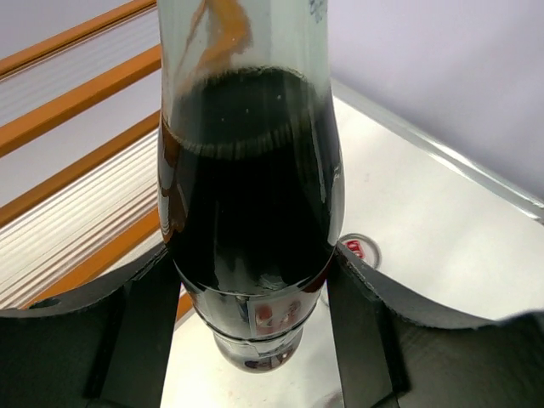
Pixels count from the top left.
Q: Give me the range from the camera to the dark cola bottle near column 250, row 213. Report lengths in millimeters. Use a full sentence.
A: The dark cola bottle near column 250, row 213 sits 85 millimeters from the camera.
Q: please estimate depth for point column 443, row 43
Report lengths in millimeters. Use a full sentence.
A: The depth of point column 443, row 43 is 542 millimeters.
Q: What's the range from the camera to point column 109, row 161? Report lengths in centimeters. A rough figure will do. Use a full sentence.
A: The distance from the camera to point column 109, row 161 is 41 centimeters.
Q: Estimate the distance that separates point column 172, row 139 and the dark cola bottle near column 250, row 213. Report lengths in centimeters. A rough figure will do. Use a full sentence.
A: The distance of point column 172, row 139 from the dark cola bottle near column 250, row 213 is about 3 centimeters.
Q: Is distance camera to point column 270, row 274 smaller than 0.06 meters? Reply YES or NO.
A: NO
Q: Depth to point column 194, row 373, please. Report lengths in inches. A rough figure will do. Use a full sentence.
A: The z-distance from the camera to point column 194, row 373 is 16 inches.
